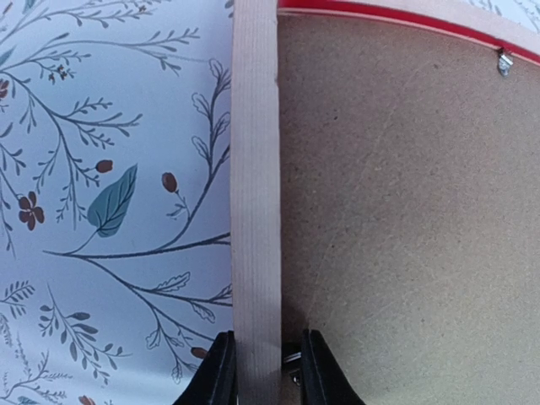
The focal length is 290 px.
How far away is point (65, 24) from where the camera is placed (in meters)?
0.106

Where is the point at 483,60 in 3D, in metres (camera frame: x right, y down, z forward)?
(0.102, -0.065, 0.098)

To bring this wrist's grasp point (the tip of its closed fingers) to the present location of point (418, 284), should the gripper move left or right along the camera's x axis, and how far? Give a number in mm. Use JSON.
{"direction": "right", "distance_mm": 57}

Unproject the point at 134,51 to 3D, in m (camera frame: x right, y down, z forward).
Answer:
(-0.059, -0.065, 0.107)

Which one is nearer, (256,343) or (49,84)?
(256,343)

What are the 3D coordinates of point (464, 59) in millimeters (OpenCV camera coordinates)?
(89, -63, 98)

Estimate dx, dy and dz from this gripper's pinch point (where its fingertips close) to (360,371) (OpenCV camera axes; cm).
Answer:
(3.6, 1.6, 0.2)

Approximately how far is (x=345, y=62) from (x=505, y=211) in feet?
0.310

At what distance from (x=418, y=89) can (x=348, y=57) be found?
0.031m

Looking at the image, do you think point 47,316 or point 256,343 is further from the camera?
point 47,316

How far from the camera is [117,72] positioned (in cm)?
10.7

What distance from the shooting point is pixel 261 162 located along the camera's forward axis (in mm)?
91

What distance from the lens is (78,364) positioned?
4.14 inches

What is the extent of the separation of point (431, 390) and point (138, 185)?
155mm

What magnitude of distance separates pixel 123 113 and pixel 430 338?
158mm

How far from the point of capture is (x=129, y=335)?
10.6 cm

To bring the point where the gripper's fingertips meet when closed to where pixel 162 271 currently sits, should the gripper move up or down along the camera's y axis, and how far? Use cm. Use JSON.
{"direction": "up", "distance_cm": 2.3}

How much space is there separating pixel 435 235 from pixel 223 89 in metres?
0.100

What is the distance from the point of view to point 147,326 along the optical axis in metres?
0.106

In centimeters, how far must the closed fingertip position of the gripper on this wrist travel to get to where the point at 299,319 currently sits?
1.5

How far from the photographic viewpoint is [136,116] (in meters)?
0.107

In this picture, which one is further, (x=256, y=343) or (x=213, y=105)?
(x=213, y=105)

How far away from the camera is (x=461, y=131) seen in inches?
3.84

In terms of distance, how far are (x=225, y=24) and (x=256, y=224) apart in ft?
0.284

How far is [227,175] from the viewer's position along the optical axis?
0.353 ft
